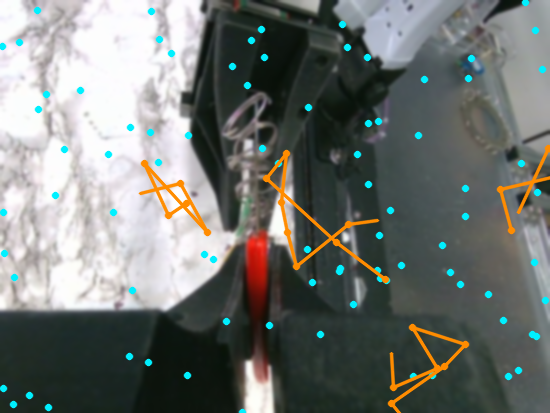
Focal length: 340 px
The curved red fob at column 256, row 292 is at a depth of four inches.
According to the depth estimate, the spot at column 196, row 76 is nine inches from the camera.
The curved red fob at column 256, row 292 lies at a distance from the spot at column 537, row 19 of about ninety-four inches.
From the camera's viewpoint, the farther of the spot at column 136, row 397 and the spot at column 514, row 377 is the spot at column 514, row 377.
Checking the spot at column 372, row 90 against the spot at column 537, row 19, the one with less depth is the spot at column 372, row 90.
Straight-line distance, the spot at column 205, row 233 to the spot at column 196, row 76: nine inches.
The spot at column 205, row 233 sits sixteen inches from the camera.
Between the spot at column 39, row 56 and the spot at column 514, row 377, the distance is thirty-three inches.
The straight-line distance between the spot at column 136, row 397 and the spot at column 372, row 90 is nineteen inches.
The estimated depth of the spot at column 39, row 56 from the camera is sixteen inches.
